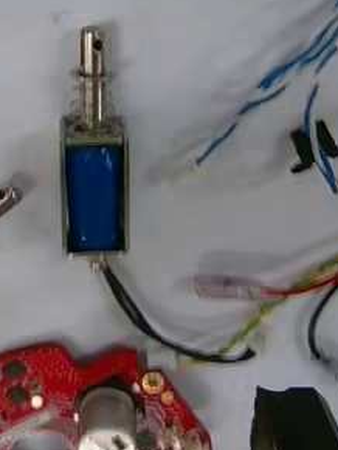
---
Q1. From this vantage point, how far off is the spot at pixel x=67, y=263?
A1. 16.2 cm

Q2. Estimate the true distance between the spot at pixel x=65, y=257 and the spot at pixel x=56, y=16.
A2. 6.4 cm

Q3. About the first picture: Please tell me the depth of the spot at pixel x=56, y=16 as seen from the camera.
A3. 12.4 cm

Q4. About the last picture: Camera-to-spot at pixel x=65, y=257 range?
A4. 16.1 cm

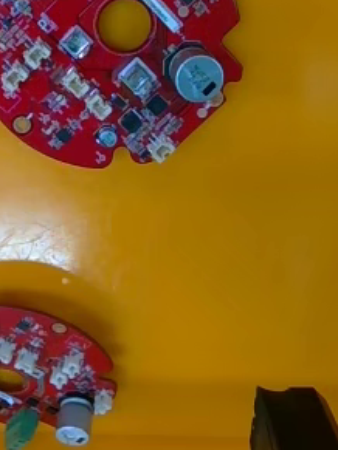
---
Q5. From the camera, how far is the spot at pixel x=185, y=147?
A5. 23.7 cm

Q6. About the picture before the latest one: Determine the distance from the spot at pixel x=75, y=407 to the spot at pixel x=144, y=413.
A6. 2.0 cm

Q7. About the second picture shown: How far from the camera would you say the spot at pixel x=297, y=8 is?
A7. 20.8 cm

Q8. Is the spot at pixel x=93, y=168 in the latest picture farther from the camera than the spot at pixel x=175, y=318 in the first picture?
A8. Yes

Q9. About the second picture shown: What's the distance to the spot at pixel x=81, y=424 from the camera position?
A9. 29.1 cm

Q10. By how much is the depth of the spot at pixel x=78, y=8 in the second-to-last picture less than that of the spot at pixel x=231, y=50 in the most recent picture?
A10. 9.1 cm

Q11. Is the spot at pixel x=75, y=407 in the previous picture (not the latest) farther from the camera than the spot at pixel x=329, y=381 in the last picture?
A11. No

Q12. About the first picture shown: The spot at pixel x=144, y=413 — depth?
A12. 18.7 cm

